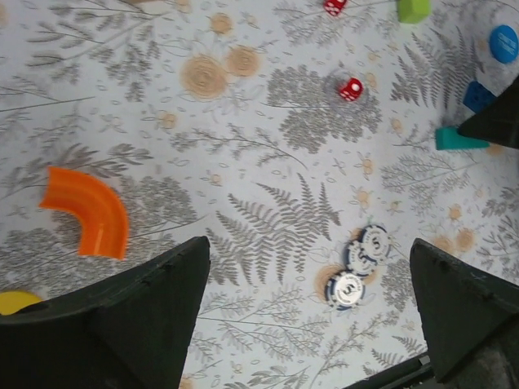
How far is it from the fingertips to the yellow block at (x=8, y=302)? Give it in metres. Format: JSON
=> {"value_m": 0.260}
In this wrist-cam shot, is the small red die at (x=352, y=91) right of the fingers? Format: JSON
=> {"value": true}
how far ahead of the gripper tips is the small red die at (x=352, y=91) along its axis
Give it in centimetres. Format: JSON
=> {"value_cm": 23.1}
